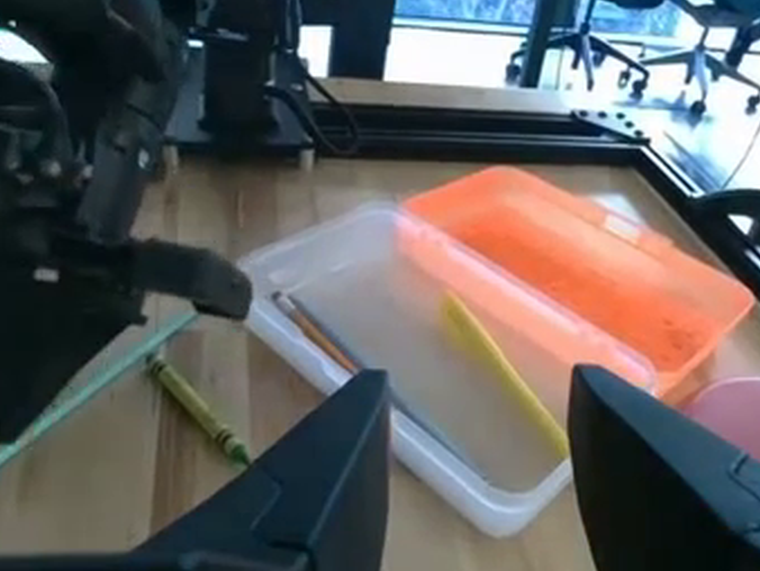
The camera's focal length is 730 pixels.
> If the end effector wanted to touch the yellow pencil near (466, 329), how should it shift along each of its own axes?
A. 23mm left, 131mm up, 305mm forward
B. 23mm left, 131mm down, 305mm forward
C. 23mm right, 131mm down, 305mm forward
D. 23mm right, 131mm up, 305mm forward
C. 23mm right, 131mm down, 305mm forward
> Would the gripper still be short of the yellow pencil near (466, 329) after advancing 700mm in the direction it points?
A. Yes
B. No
B. No
